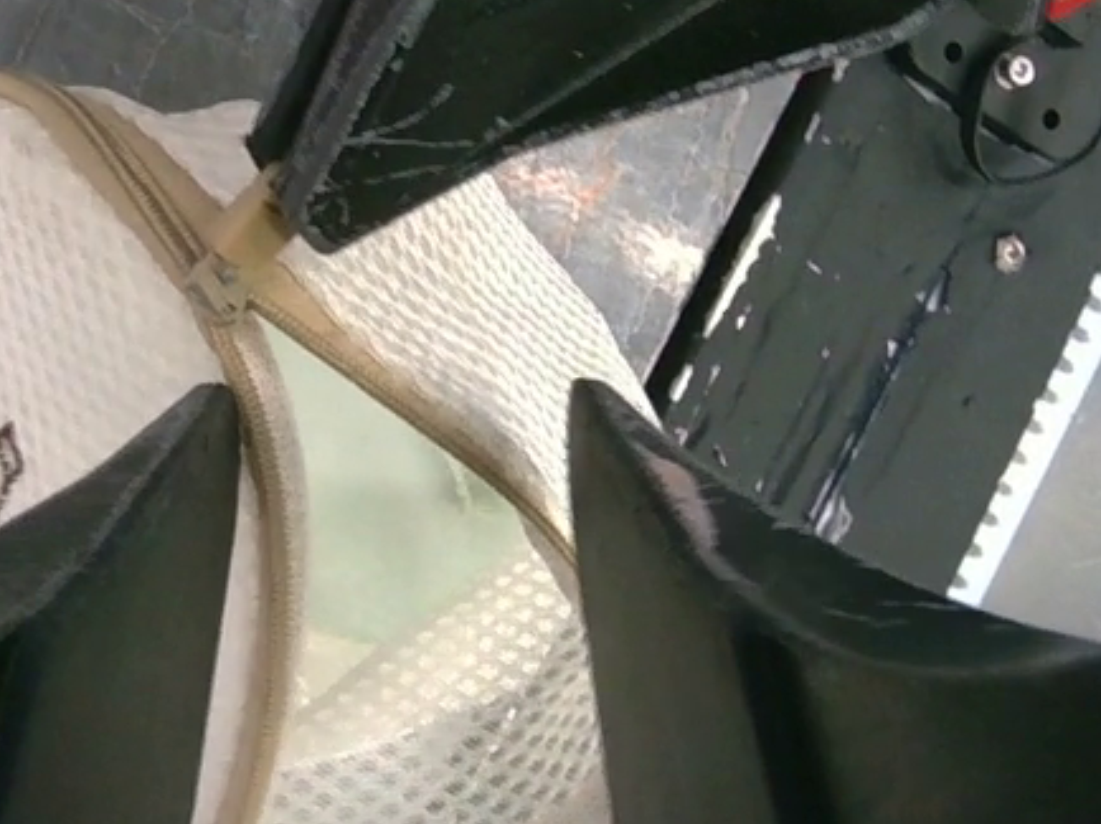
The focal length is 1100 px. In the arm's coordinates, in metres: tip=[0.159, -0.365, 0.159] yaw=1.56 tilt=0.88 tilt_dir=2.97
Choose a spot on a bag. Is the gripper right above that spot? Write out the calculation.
Bag: pixel (19, 302)
Where the gripper would land: (397, 405)
Gap right in the image ~ -0.053 m
Gap up in the image ~ 0.013 m
Image right, in the arm's axes = (cos(yaw), sin(yaw)) = (cos(1.56), sin(1.56)) = (0.011, 1.000)
Image up, in the arm's axes = (-sin(yaw), cos(yaw)) = (-1.000, 0.011)
Move = gap right * image right + gap up * image up = -0.053 * (0.011, 1.000) + 0.013 * (-1.000, 0.011) = (-0.014, -0.053) m
Goal = tip + move = (0.159, -0.365) + (-0.014, -0.053) = (0.145, -0.418) m
Length of the move = sqrt((-0.014)**2 + (-0.053)**2) = 0.055 m
Lined up (within 0.02 m)? 0.055 >= 0.02, so no
